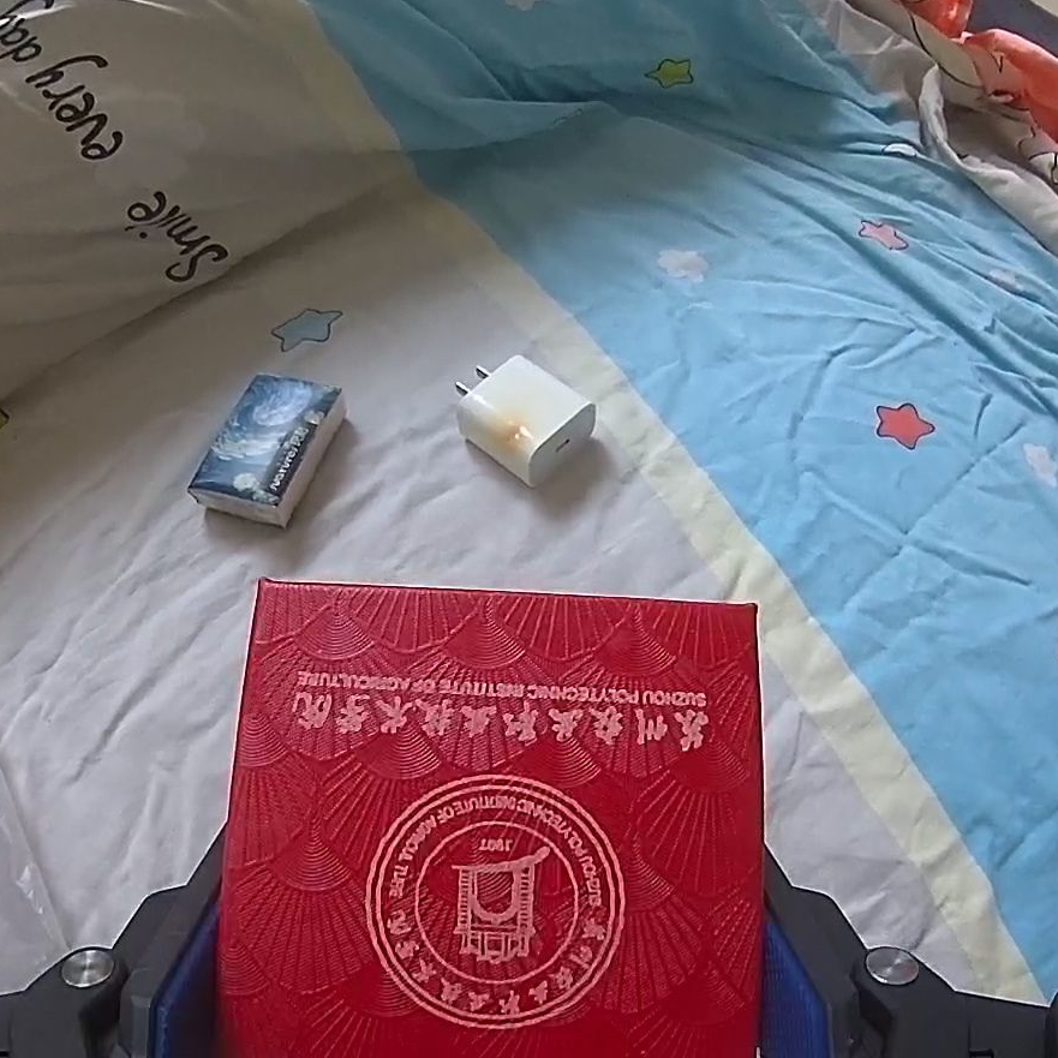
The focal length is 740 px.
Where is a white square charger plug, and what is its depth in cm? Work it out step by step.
Location: (525, 419)
Endpoints: (474, 383), (571, 452)
Size in pixels = √((571 - 474)² + (452 - 383)²) = 119 px
Actual size ≈ 4.9 cm
Distance = focal length × actual size / size in pixels = 740 × 4.9 / 119 = 30.5 cm
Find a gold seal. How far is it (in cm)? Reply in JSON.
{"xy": [498, 867], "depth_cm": 8.6}
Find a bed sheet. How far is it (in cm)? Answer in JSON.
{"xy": [817, 387], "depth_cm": 32.4}
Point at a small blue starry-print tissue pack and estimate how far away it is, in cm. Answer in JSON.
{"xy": [270, 449], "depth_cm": 28.6}
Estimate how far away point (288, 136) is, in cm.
30.3
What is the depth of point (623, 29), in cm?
33.5
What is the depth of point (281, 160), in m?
0.314
